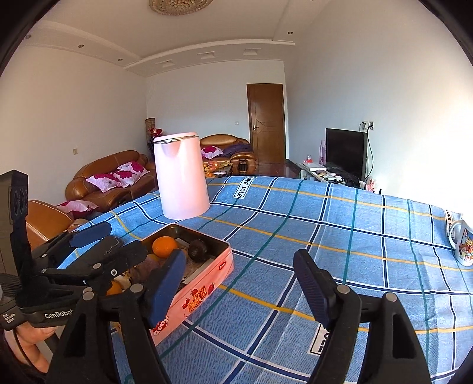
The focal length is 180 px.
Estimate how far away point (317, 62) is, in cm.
189.9
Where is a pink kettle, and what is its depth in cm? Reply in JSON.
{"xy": [178, 157], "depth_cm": 39.9}
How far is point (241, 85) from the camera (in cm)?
366.9
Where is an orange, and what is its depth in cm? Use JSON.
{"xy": [163, 245], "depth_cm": 29.0}
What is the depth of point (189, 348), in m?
0.153
